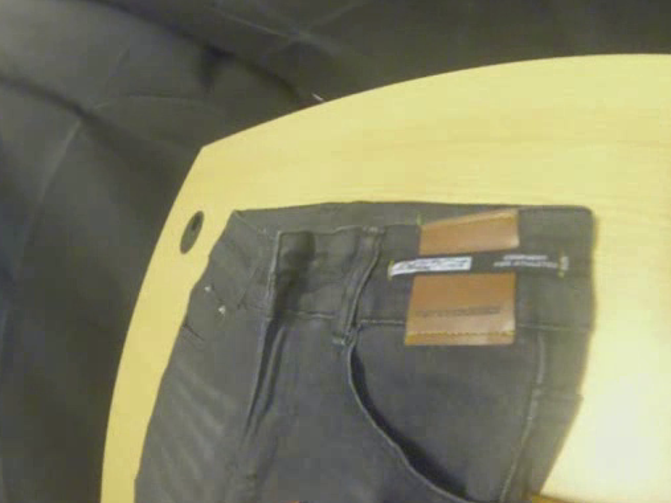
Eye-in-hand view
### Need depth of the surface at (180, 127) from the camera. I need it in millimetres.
697 mm

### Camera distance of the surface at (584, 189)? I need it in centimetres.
17.4 cm

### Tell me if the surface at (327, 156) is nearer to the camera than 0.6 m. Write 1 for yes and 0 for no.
1

